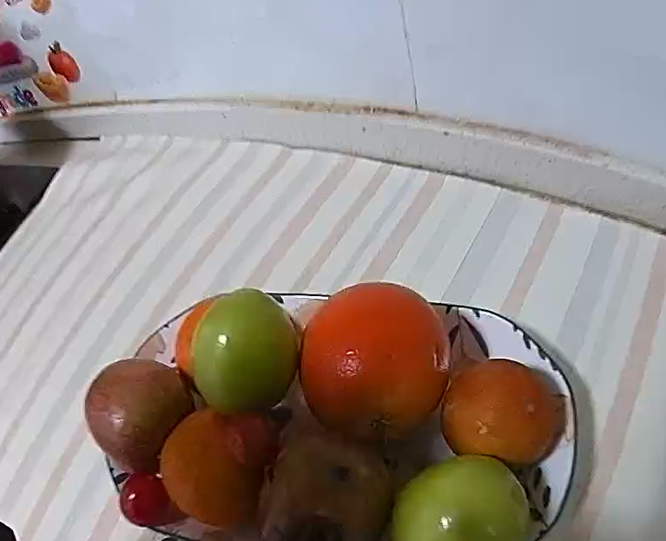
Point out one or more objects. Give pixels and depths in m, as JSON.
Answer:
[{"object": "big orange", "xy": [374, 358], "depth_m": 0.236}, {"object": "green apple", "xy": [244, 349], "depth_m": 0.241}, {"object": "mandarin", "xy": [504, 410], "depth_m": 0.220}, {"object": "brown kiwi-like fruit", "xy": [331, 501], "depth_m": 0.198}, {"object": "plate", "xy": [557, 458], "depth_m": 0.232}, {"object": "red-brown apple", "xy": [135, 414], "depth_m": 0.259}]

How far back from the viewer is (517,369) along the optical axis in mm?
232

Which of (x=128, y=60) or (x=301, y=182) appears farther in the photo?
(x=128, y=60)

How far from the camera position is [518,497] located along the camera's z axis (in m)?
0.197

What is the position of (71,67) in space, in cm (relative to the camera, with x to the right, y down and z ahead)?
(-31.3, -25.6, 55.6)

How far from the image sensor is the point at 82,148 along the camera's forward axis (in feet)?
2.034

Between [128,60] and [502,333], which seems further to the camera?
[128,60]

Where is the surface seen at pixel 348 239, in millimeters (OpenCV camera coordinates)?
(11, -23, 390)

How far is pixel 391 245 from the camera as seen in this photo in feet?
1.234

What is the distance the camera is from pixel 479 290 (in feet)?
1.096

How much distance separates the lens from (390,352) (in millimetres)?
237

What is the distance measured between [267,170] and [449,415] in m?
0.305

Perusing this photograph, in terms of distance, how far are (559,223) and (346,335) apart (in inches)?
7.79

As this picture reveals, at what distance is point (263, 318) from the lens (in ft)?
0.806

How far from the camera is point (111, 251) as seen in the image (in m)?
0.463

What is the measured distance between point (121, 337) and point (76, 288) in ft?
0.313

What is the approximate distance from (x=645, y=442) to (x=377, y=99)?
31.0 cm

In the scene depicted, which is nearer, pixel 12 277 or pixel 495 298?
pixel 495 298
